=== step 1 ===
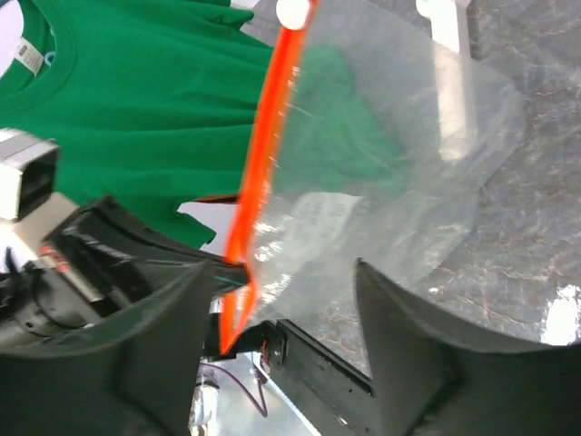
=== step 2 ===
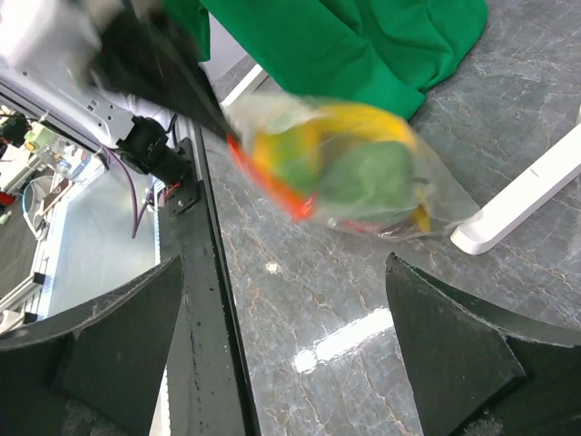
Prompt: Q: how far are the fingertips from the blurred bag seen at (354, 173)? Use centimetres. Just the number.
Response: 16.6

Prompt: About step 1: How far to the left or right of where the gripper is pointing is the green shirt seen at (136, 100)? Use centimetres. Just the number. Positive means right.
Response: -20.0

